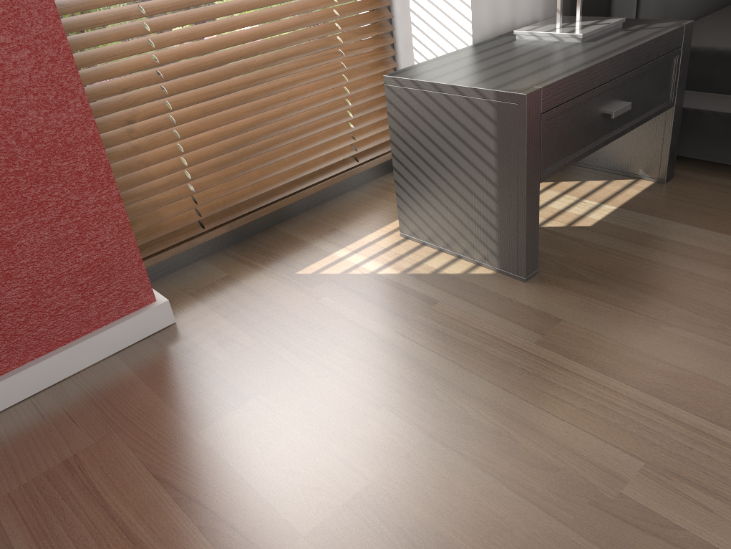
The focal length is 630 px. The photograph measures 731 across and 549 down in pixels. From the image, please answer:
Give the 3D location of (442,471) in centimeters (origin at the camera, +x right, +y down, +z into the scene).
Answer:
(12, 31, 99)

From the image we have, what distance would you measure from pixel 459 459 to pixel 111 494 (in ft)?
1.85

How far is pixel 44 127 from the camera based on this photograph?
1.17m

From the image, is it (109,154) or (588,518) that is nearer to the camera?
(588,518)

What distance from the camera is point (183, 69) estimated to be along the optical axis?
1.49 metres

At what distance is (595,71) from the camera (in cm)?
135

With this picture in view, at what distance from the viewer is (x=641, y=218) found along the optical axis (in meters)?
1.62

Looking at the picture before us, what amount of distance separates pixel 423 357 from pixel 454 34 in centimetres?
98

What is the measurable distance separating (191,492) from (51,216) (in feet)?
1.97

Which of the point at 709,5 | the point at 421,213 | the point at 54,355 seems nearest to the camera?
the point at 54,355

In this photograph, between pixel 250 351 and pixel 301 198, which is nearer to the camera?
pixel 250 351

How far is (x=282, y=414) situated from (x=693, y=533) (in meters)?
0.67

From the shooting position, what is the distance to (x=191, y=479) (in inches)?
40.9

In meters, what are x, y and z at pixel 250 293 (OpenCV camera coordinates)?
(-0.28, 0.05, 1.53)

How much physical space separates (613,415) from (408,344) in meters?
0.41

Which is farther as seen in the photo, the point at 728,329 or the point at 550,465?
the point at 728,329

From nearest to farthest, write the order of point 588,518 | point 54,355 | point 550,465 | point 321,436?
point 588,518
point 550,465
point 321,436
point 54,355

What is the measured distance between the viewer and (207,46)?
4.97 feet

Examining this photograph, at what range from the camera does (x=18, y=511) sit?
1.02 m

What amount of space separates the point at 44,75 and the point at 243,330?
24.6 inches

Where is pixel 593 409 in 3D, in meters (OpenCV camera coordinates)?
(0.38, 0.23, 1.06)

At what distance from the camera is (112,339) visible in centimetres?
137

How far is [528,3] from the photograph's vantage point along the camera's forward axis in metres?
1.83
